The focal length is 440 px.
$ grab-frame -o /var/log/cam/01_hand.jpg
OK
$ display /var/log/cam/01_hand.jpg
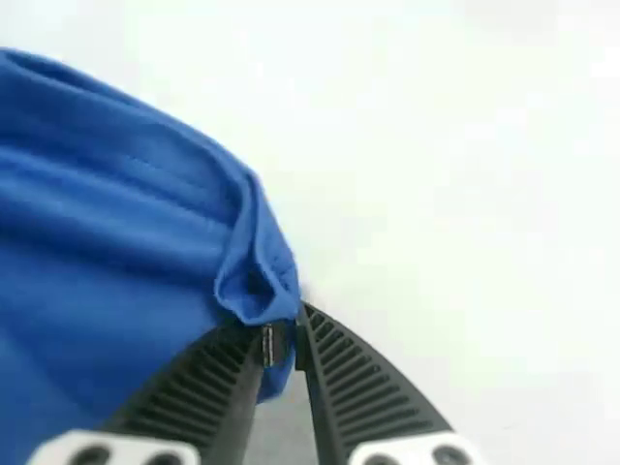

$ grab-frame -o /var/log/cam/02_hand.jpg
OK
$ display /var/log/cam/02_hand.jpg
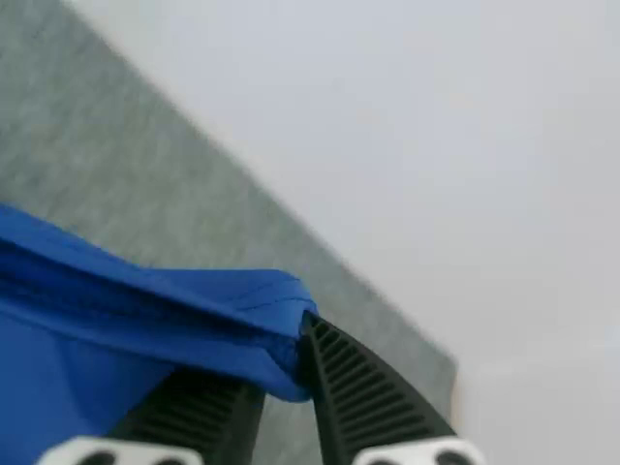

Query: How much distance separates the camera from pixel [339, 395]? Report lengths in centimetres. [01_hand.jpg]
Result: around 9.1 cm
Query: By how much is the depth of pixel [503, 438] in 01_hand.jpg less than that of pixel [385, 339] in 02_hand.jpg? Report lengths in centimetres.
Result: 31.8 cm
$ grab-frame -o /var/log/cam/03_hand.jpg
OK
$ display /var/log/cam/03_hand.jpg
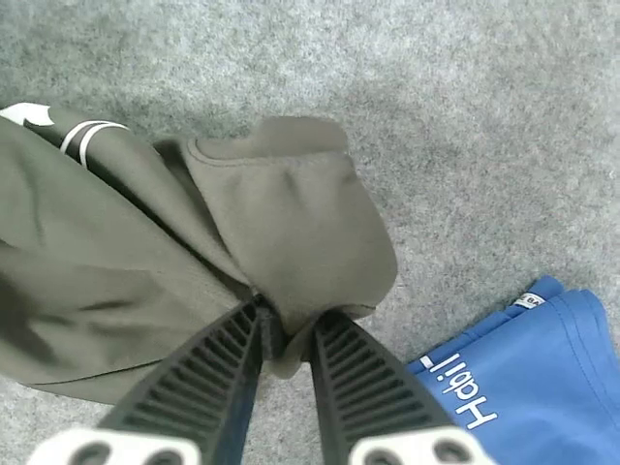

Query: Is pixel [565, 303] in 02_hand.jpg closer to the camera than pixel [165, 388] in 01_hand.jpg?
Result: nope
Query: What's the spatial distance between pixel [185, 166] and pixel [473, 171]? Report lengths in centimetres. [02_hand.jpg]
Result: around 26.2 cm
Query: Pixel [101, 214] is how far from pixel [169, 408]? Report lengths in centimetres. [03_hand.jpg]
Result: around 11.3 cm
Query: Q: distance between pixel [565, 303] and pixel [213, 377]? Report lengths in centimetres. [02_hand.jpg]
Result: around 51.4 cm
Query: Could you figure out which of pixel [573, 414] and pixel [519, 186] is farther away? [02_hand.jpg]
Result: pixel [573, 414]
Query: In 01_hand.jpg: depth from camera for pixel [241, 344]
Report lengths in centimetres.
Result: around 10.8 cm
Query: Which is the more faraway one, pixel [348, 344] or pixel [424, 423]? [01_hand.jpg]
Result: pixel [348, 344]
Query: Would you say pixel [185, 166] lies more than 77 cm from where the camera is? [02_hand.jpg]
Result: nope
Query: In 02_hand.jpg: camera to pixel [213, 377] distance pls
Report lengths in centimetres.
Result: around 9.7 cm
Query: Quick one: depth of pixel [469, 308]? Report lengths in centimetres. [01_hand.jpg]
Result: around 22.4 cm
